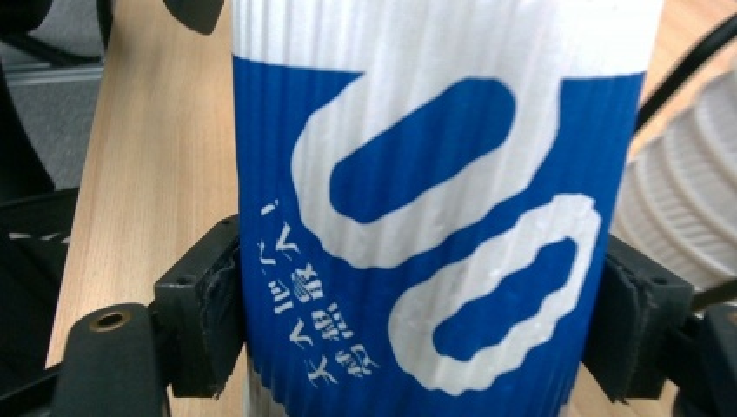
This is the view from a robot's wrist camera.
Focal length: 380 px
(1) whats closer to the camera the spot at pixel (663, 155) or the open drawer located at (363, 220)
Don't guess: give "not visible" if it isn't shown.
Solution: not visible
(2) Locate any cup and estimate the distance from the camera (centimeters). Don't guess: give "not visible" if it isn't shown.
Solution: (435, 216), 4.7 centimeters
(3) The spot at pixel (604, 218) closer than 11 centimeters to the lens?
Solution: Yes
